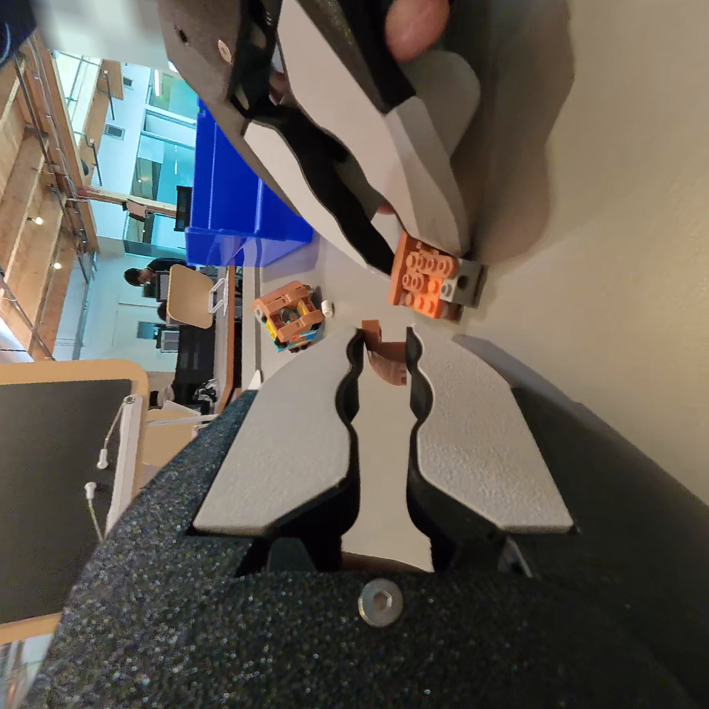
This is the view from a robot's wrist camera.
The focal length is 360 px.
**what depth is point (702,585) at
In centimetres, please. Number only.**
6.8

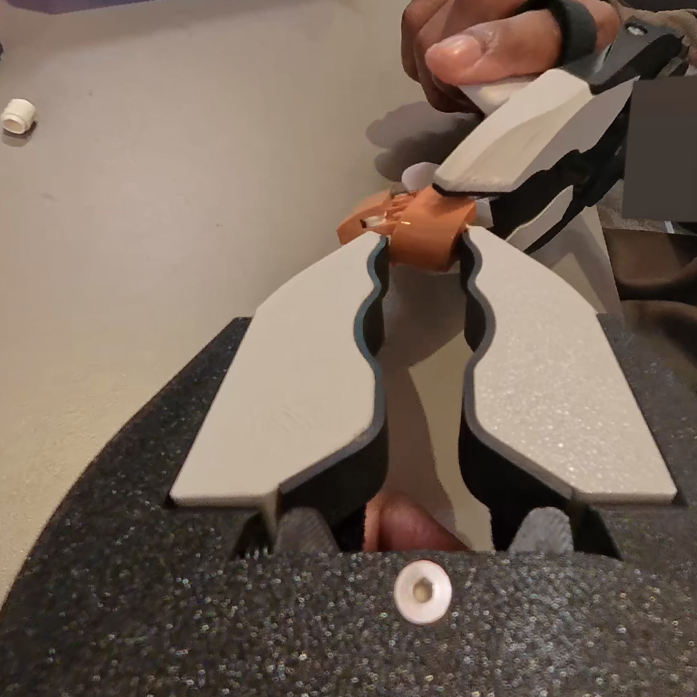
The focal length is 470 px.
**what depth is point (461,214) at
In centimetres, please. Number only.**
12.3

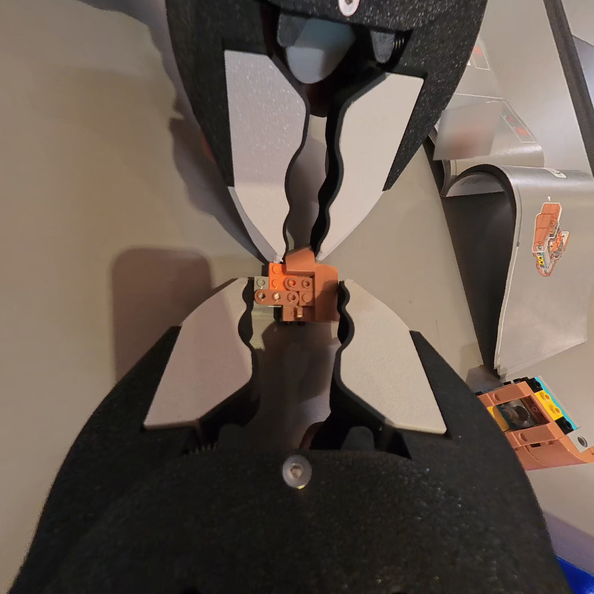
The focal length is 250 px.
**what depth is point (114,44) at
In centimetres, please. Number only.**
14.8

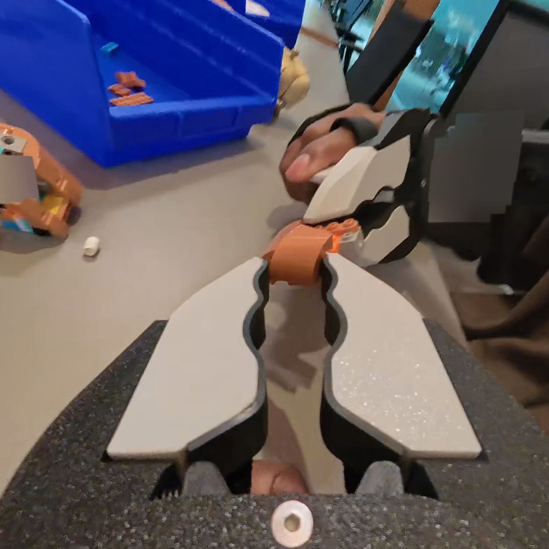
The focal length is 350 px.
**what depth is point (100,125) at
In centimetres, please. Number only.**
25.9

